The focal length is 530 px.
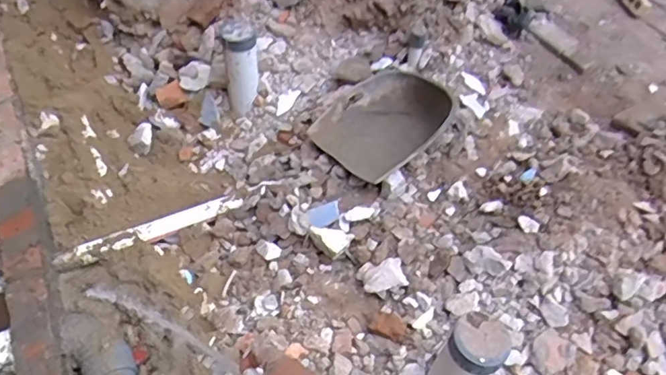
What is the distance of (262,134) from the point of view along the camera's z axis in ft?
6.544

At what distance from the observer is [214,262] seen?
5.362 feet

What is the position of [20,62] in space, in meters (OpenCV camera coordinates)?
(-1.260, -0.503, 2.184)

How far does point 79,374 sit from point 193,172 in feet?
2.693

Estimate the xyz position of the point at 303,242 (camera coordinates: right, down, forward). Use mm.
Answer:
(-85, 158, 1539)

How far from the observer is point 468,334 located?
3.604 ft

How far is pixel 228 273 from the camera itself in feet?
5.131

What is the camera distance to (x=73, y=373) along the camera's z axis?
4.559 feet

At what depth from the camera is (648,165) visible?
5.030 ft

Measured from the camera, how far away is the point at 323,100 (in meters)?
1.912

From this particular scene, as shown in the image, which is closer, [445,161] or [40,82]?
[445,161]

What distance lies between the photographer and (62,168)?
1.932m

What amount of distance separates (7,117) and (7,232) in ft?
1.773

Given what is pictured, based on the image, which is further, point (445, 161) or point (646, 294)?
point (445, 161)

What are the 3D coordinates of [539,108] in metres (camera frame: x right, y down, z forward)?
(0.752, -0.289, 1.919)

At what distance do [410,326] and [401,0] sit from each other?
4.039ft

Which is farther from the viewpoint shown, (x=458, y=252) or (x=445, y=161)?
(x=445, y=161)

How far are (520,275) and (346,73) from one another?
3.132 feet

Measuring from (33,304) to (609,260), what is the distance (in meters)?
1.500

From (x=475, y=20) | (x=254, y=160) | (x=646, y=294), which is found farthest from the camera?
(x=475, y=20)

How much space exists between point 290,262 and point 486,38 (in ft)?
3.945

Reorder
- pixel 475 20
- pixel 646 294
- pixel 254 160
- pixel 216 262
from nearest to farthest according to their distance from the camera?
pixel 646 294 < pixel 216 262 < pixel 254 160 < pixel 475 20

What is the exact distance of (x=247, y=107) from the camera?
2.041m
